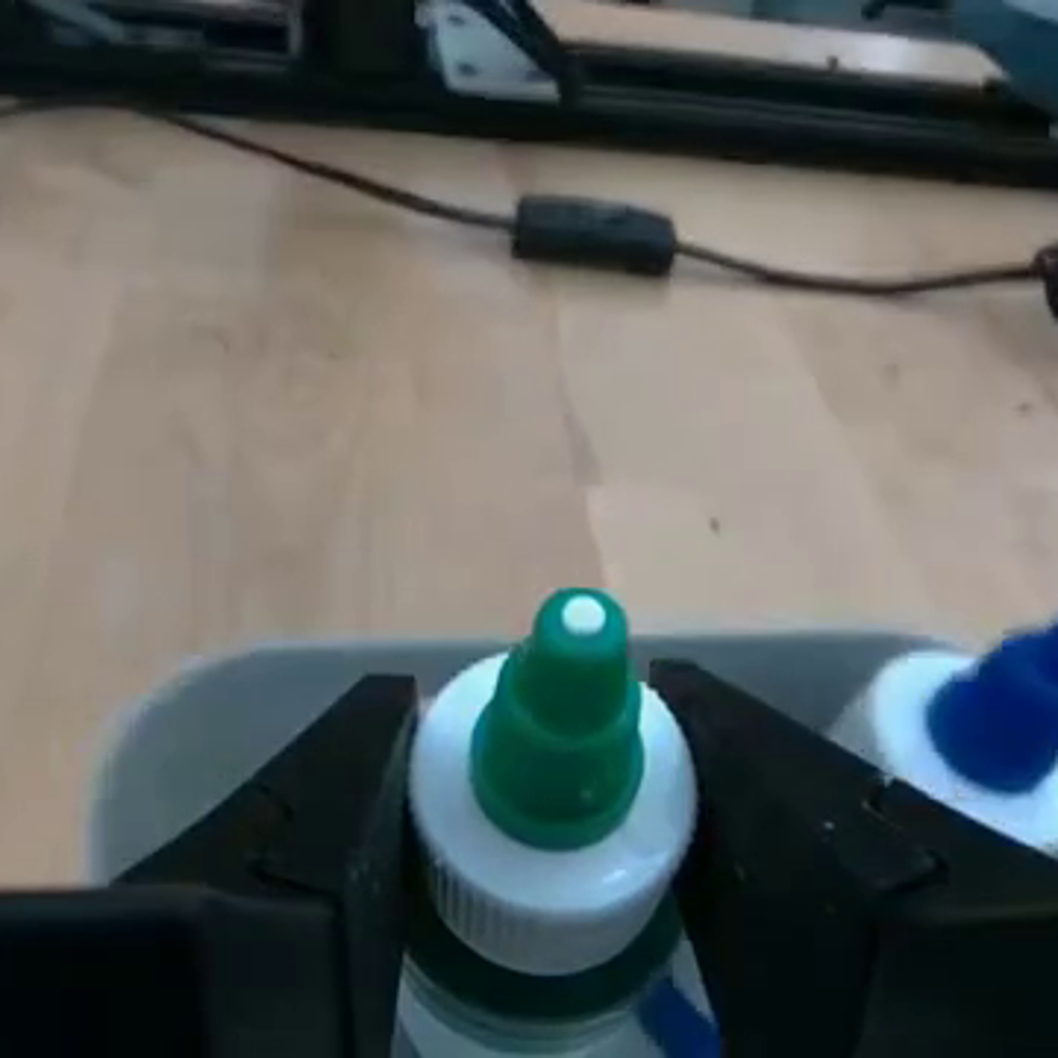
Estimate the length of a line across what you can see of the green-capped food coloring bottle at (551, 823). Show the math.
Actual span ≈ 2.4 cm
Opposite edges: (413, 819), (692, 829)
Apparent span = √((692 - 413)² + (829 - 819)²) = 279 px
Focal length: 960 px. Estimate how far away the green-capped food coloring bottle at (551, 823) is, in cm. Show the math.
Distance = focal length × actual span / apparent span = 960 × 2.4 / 279 = 8.3 cm
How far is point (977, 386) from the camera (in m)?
0.334
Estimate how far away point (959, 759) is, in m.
0.107
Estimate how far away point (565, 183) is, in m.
0.395
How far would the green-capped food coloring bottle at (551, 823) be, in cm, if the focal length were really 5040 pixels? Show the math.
Distance = focal length × actual span / apparent span = 5040 × 2.4 / 279 = 43.4 cm
